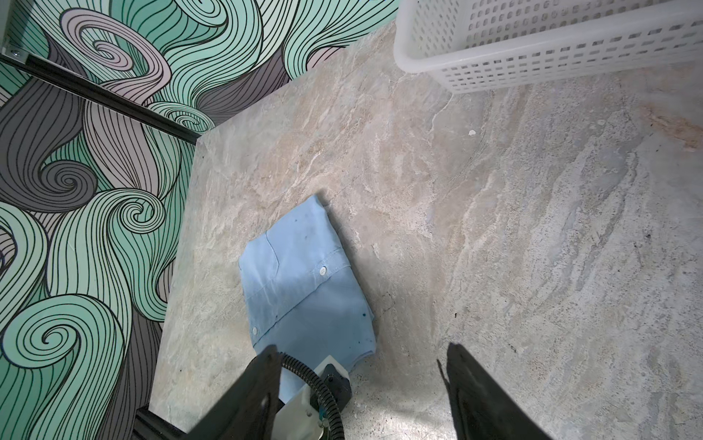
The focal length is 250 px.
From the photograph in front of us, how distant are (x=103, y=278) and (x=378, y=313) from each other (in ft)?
2.390

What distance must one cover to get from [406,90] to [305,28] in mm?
264

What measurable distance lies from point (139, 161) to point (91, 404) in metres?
0.573

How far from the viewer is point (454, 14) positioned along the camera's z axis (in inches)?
13.47

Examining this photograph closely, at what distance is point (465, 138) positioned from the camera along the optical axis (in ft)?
1.062

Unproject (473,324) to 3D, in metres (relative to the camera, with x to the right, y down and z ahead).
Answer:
(0.125, 0.112, 0.275)

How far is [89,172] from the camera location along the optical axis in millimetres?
620

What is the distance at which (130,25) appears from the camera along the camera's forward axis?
490 mm

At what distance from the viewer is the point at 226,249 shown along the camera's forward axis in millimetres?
576

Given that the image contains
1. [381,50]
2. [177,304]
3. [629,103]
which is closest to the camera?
[629,103]

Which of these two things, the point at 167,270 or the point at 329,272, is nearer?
the point at 329,272

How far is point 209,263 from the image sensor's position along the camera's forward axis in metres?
0.599

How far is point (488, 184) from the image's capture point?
0.974 ft

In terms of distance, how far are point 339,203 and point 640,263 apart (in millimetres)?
352

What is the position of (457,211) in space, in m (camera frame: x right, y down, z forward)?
(0.120, -0.006, 0.310)

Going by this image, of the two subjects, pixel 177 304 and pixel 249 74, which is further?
pixel 177 304

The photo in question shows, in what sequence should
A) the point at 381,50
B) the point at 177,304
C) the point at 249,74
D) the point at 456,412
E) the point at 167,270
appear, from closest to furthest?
1. the point at 456,412
2. the point at 381,50
3. the point at 249,74
4. the point at 177,304
5. the point at 167,270

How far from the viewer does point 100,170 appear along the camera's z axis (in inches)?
25.11

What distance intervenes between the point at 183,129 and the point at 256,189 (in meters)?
0.450

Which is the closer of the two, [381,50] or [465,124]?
[465,124]

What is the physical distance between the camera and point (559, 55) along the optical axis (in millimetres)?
223

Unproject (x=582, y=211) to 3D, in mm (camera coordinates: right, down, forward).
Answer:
(219, -5, 245)

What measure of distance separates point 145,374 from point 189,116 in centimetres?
68.2
